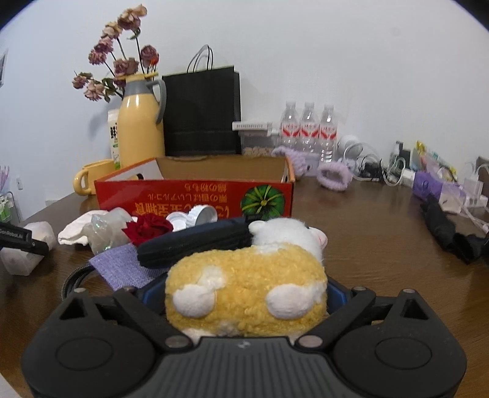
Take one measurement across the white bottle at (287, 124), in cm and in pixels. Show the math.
True size ≈ 5.8 cm
Edge pixels: (280, 124), (299, 125)
Size in pixels = √((299 − 280)² + (125 − 124)²) = 19 px
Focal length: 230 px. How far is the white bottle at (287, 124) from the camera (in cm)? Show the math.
Depth = focal length × true size ÷ size in pixels = 230 × 5.8 ÷ 19 = 70.2 cm
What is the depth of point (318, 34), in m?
0.548
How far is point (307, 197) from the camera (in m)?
0.450
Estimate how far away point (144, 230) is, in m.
0.206
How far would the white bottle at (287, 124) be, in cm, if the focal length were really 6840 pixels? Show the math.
Depth = focal length × true size ÷ size in pixels = 6840 × 5.8 ÷ 19 = 2088.0 cm
